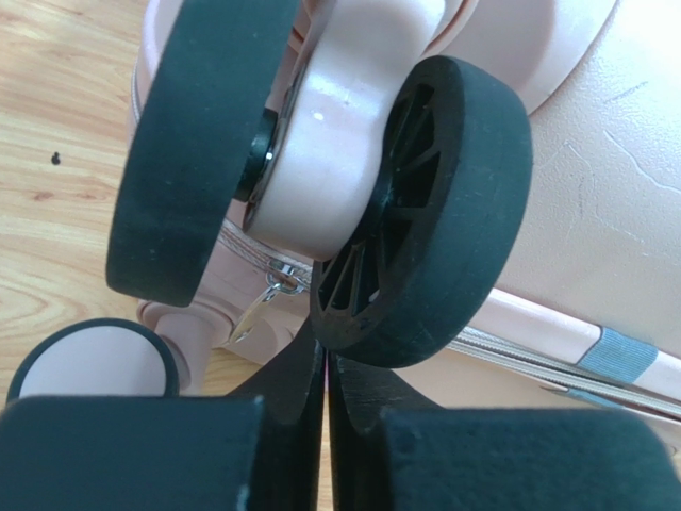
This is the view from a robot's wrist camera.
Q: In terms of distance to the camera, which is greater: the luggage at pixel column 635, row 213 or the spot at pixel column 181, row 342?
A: the spot at pixel column 181, row 342
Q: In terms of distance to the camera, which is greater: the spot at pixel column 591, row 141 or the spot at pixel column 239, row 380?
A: the spot at pixel column 239, row 380
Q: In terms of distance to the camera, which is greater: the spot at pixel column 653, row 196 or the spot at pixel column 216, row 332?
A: the spot at pixel column 216, row 332
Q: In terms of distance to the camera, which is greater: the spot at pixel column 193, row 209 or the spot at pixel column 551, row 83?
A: the spot at pixel column 551, row 83
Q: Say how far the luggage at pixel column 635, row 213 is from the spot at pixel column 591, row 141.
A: 30 millimeters
